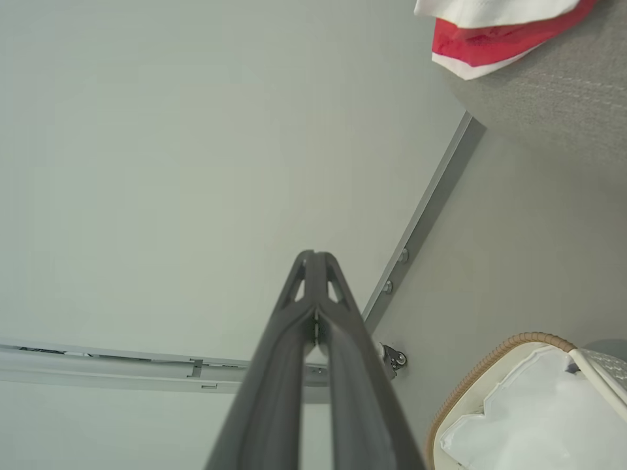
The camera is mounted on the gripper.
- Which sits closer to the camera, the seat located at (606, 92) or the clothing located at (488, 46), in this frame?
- the seat
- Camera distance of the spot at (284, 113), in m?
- 0.581 m
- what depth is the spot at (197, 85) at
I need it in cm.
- 53.2 cm
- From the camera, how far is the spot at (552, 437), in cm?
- 39.6 cm
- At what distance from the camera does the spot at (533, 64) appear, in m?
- 0.203 m
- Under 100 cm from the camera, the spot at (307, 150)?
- yes
